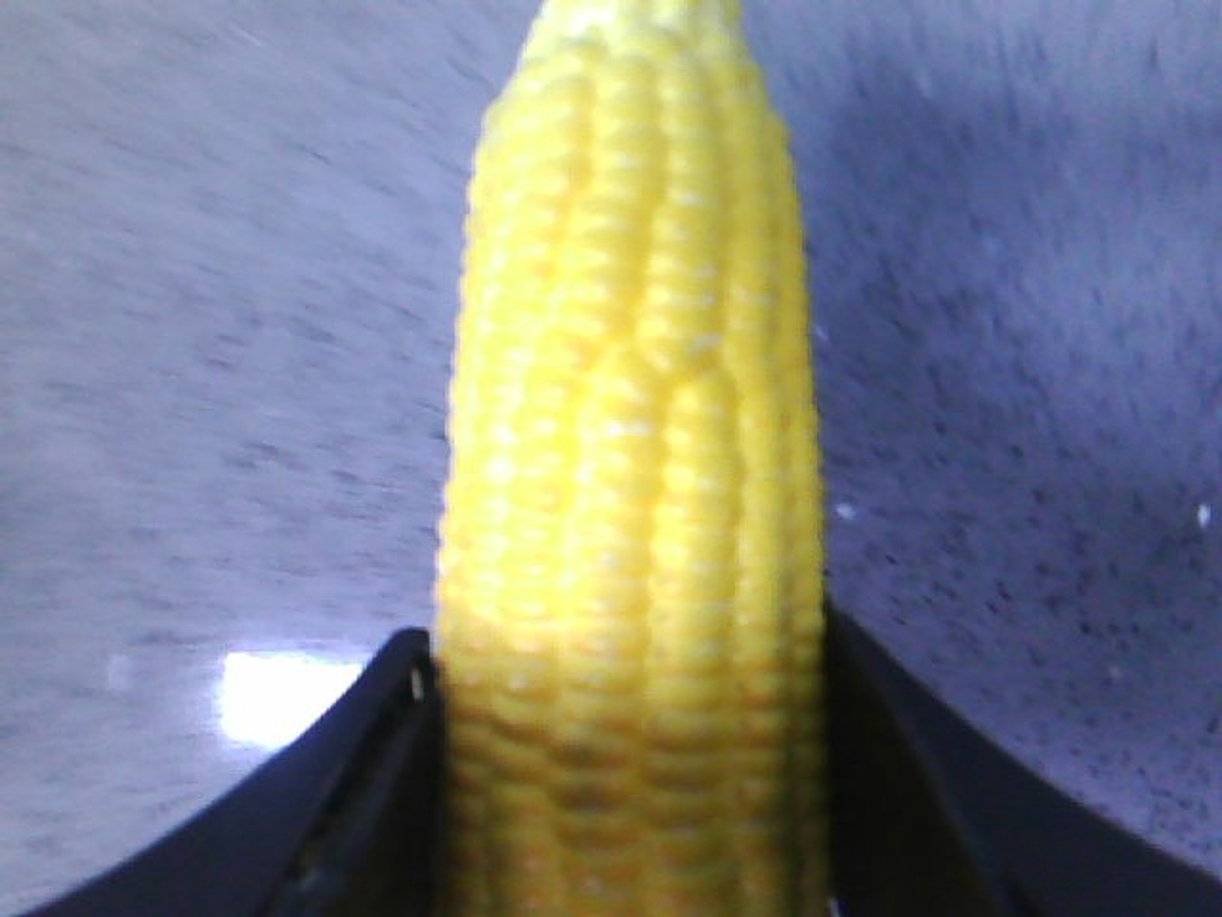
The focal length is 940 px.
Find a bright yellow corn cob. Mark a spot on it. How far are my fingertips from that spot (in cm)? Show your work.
Where the fingertips would meet: at (629, 694), depth ≈ 11.7 cm
Bright yellow corn cob: at (631, 625), depth ≈ 8.6 cm
Ahead = object depth − fingertip depth = 8.6 − 11.7 = -3.1 cm
Right of the fingertips ≈ -0.1 cm
Down from the fingertips ≈ -1.5 cm
Distance = √(ahead² + right² + down²) = √((-3.1)² + (-0.1)² + (-1.5)²) = 3.4 cm
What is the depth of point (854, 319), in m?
0.212
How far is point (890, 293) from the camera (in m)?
0.211
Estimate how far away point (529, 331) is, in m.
0.094
